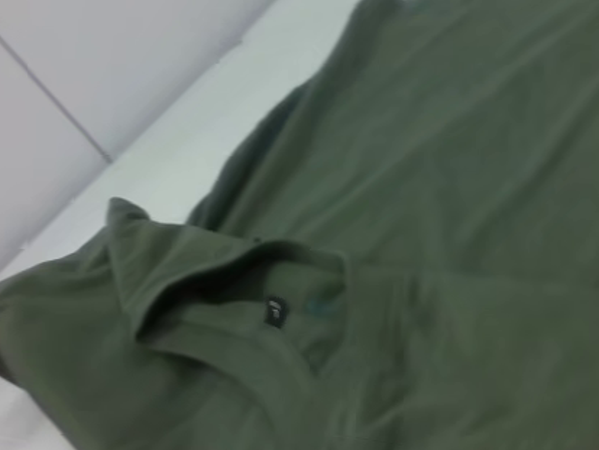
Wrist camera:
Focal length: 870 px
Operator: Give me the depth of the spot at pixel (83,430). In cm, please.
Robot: The spot at pixel (83,430) sits about 47.2 cm away.
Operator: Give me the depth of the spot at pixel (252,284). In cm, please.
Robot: The spot at pixel (252,284) sits about 48.4 cm away.
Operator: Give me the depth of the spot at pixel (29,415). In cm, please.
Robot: The spot at pixel (29,415) sits about 55.3 cm away.
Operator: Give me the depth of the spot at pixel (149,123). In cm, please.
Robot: The spot at pixel (149,123) sits about 102.1 cm away.
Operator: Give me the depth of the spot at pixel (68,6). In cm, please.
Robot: The spot at pixel (68,6) sits about 96.7 cm away.
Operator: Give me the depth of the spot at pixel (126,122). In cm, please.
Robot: The spot at pixel (126,122) sits about 100.6 cm away.
